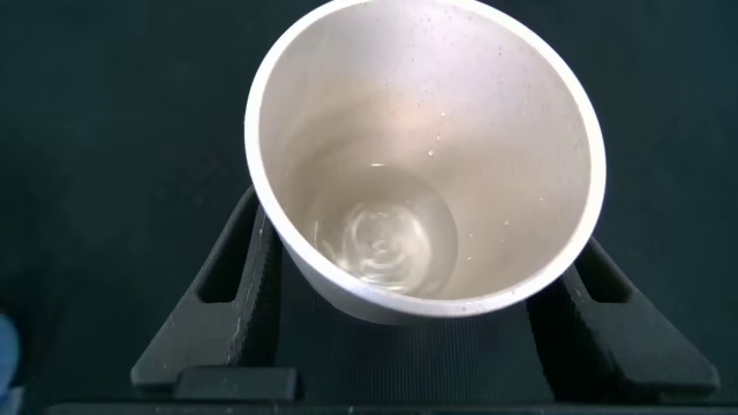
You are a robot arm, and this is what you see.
How much farther off is pixel [156, 57] than pixel [401, 183]? I need it in inches. Reply in plain English.
The distance from the camera to pixel [156, 57] exceeds that to pixel [401, 183] by 2.7 in.
Range to the cream cup located at [427, 161]? I need it in inches. Reply in plain English.
The range from the camera to the cream cup located at [427, 161] is 5.3 in.
Which of pixel [661, 368] and pixel [679, 233] is at the front, depth-wise? Reply in plain English.
Of pixel [661, 368] and pixel [679, 233], the camera is closer to pixel [661, 368].
How do pixel [356, 164] and pixel [528, 376] compare, which is closer to the camera? Reply in plain English.
The nearer to the camera, of pixel [356, 164] and pixel [528, 376], is pixel [356, 164].
I'm wondering how far pixel [356, 164] is from the cream cup located at [427, 161]. I need it in inches. Reply in plain English.
A straight line from the cream cup located at [427, 161] to pixel [356, 164] would be 1.0 in long.
How far off is pixel [510, 345] from whoever took this picture? I need it in inches. Reply in plain English.
The distance between the lens and pixel [510, 345] is 7.0 in.
Measure how far pixel [528, 376] and pixel [401, 183] are from each other. I need it in inches. Reply in plain English.
The 3D distance between pixel [528, 376] and pixel [401, 183] comes to 4.4 in.
